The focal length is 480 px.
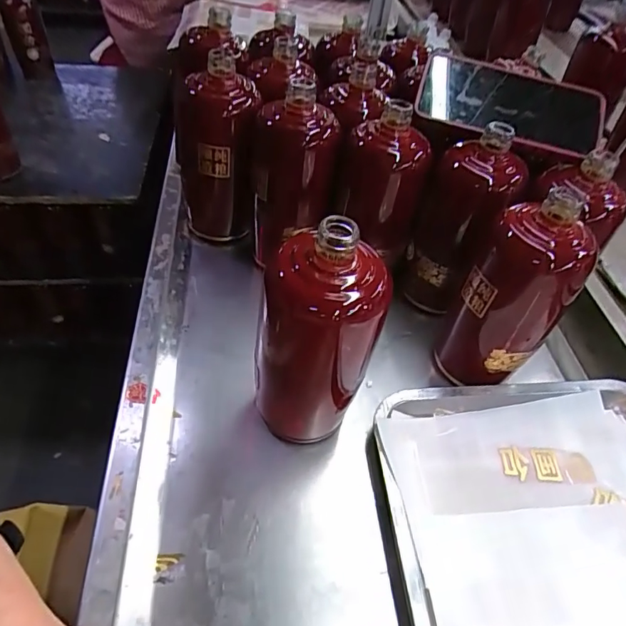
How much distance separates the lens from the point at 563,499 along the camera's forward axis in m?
0.378

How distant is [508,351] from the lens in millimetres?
404

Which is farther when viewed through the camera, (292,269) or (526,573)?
(526,573)

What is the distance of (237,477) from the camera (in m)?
0.375

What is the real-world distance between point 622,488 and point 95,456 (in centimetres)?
108.9

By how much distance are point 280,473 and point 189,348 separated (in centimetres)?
15.0

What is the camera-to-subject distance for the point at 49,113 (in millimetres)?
1120

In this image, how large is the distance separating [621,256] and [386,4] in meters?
0.915

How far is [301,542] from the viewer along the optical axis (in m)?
0.341

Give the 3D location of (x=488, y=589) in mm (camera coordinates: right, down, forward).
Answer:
(121, 190, 332)

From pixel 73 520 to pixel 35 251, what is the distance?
0.756m

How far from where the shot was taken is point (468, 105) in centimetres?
45.1

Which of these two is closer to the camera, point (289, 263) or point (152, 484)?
point (289, 263)

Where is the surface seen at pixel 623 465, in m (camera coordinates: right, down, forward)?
(0.255, 0.125, 0.397)

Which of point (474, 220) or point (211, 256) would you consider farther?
point (211, 256)

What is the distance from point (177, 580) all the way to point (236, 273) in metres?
0.304

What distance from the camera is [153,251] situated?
1.746 feet

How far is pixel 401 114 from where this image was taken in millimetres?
427

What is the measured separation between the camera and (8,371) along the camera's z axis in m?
1.179

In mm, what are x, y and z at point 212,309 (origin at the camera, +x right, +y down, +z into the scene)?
(-101, -3, 489)

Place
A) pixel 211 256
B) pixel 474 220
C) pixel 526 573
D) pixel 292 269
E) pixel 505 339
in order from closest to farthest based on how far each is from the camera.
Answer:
pixel 292 269
pixel 526 573
pixel 505 339
pixel 474 220
pixel 211 256

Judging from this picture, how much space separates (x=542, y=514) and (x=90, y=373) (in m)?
1.128

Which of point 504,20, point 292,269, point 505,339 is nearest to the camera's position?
point 292,269
